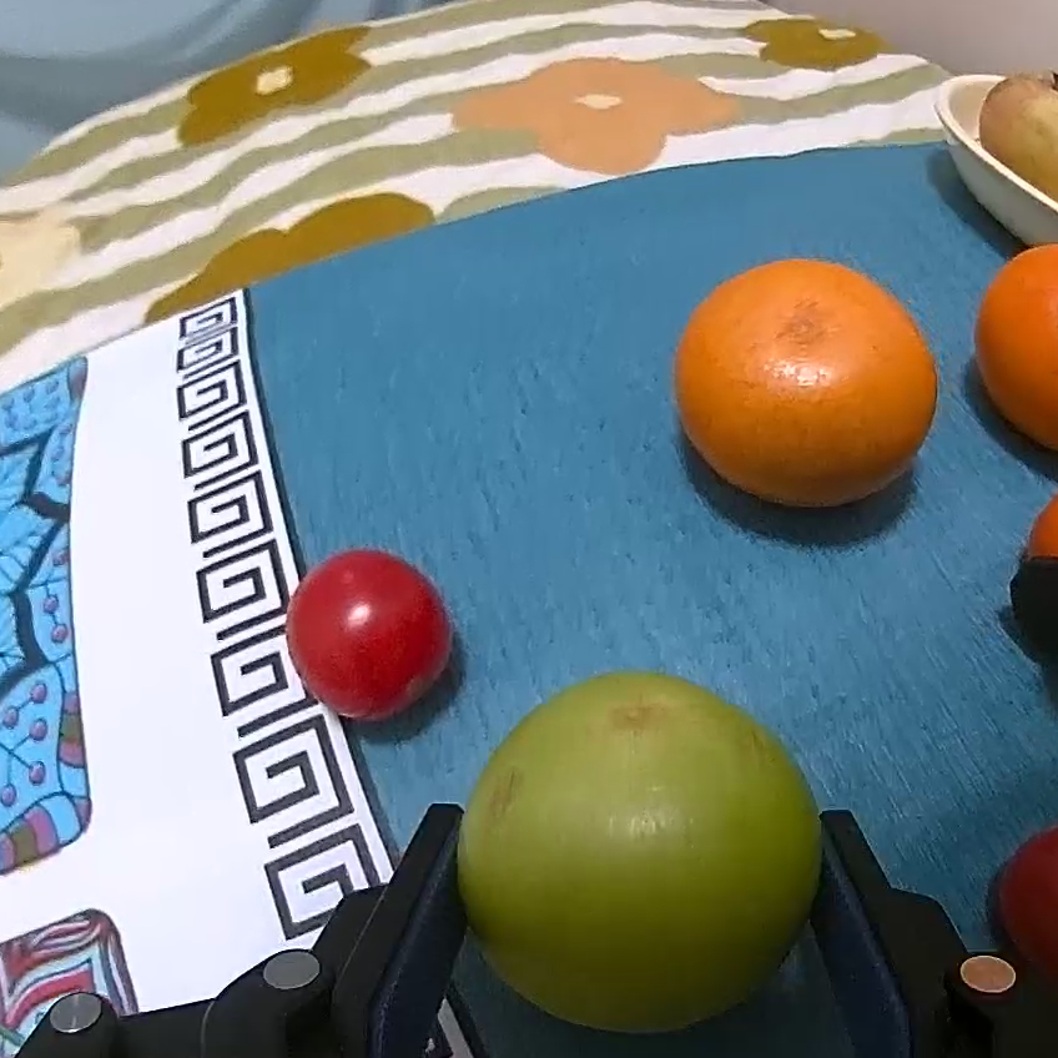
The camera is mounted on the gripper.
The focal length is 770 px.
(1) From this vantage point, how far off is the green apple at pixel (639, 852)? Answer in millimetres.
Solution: 88mm.
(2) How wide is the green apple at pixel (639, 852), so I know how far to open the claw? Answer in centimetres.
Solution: 4.8cm.
